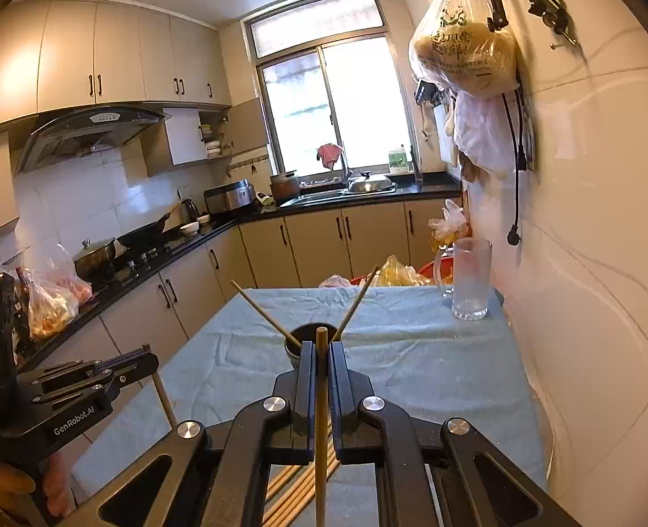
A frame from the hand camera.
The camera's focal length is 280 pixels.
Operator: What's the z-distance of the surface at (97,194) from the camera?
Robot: 119 centimetres
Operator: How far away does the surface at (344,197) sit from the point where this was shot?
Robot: 157 centimetres
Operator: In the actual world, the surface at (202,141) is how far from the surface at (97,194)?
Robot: 86 centimetres
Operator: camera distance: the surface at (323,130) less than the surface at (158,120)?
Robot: no
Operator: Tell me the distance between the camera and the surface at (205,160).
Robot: 192 centimetres
